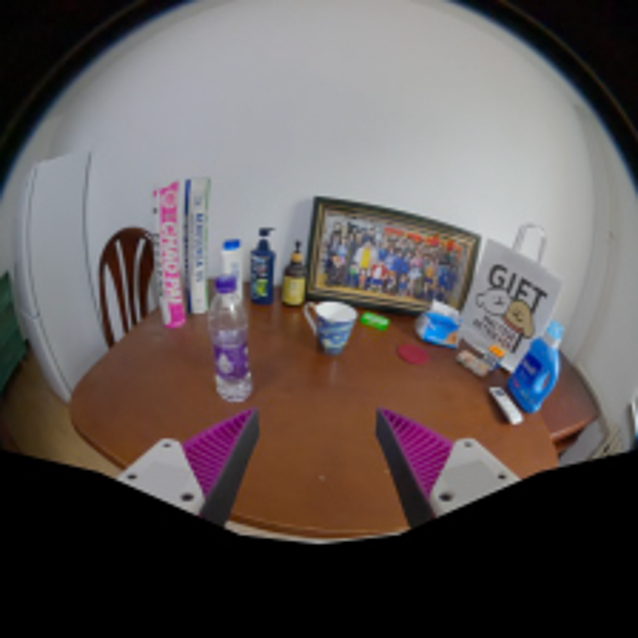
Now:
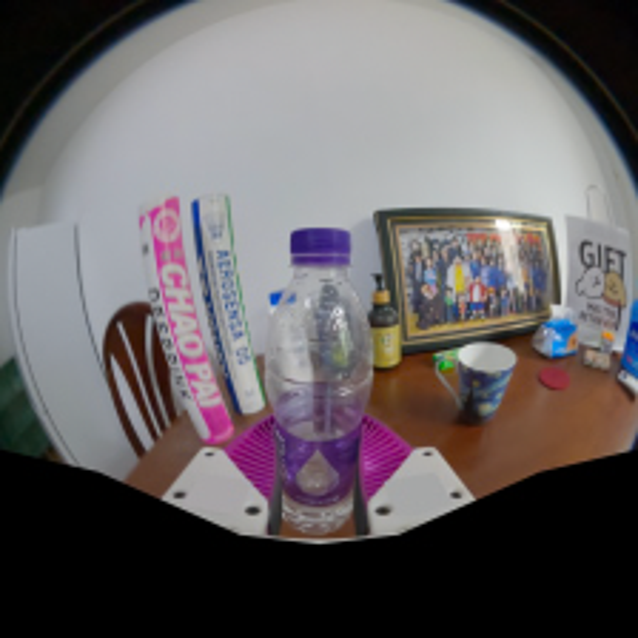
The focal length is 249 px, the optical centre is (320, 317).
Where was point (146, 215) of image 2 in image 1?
[158, 191]
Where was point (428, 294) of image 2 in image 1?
[337, 263]
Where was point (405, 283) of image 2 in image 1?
[322, 250]
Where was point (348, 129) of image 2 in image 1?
[319, 126]
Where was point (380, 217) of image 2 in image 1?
[316, 201]
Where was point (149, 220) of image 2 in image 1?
[159, 195]
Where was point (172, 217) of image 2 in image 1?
[173, 194]
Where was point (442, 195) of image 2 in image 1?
[378, 192]
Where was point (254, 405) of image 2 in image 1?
[200, 309]
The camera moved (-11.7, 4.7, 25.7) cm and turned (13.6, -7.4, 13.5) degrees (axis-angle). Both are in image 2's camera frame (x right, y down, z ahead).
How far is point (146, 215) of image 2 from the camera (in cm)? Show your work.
Same point in image 1: (158, 191)
Lens distortion: too large to triangulate
Depth by eye ≈ 25.0 cm
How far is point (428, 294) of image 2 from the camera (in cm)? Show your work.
Same point in image 1: (337, 263)
Lens distortion: too large to triangulate
Depth by eye ≈ 55.3 cm
